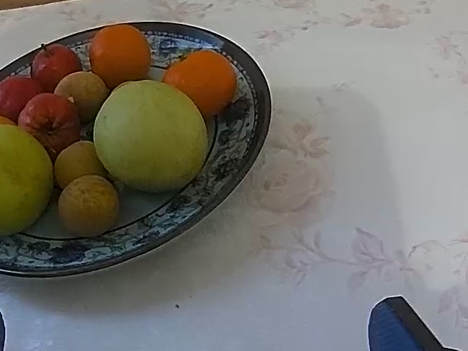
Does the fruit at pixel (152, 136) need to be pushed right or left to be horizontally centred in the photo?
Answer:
Right.
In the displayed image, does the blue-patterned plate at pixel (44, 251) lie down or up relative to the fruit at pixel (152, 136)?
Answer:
Down.
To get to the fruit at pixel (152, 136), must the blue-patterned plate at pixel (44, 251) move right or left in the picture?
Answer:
Right.
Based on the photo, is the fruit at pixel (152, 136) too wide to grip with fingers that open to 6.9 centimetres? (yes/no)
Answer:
No.
